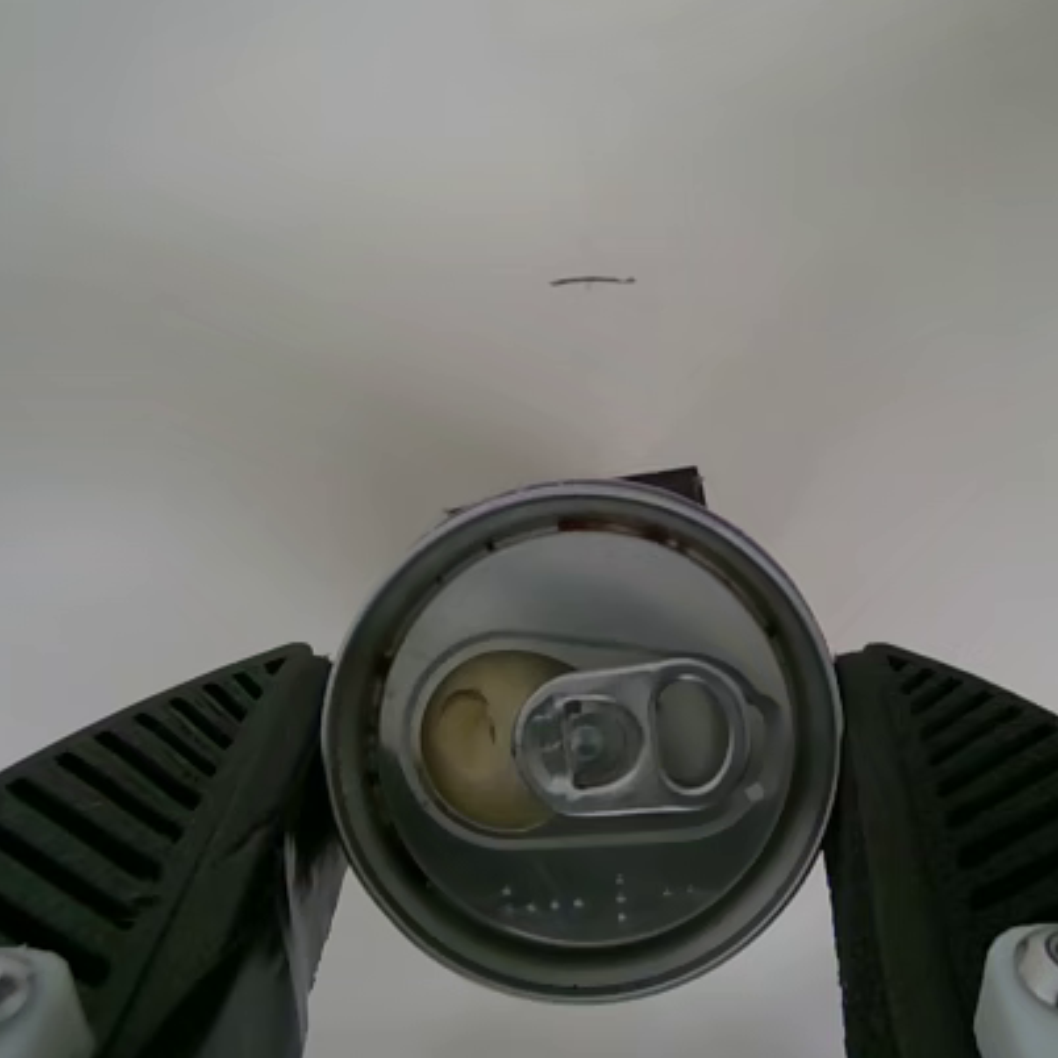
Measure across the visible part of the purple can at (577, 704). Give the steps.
Actual span ~ 5.6 cm
Edge pixels: (531, 486), (639, 996)
Span in pixels = sqrt((639 - 531)**2 + (996 - 486)**2) = 521 px
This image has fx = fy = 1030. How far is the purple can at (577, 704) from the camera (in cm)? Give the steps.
Distance = focal length * actual span / span in pixels = 1030 * 5.6 / 521 = 11.1 cm
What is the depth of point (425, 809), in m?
0.112
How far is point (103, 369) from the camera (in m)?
0.281
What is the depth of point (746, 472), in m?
0.288
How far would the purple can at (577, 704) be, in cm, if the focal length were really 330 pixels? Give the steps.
Distance = focal length * actual span / span in pixels = 330 * 5.6 / 521 = 3.5 cm
